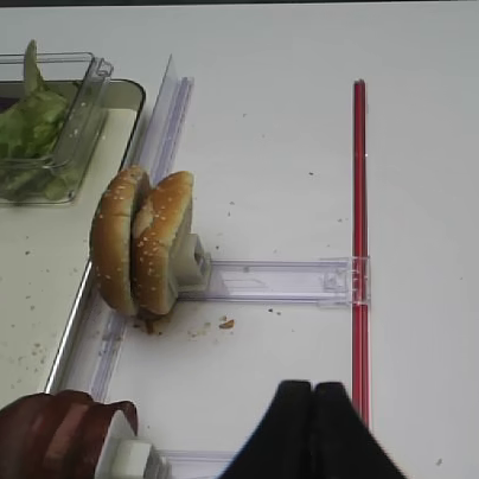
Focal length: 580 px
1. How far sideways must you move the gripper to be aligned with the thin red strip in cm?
4.5 cm right, approximately.
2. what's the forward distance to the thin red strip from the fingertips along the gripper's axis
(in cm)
44.1 cm along the approach axis.
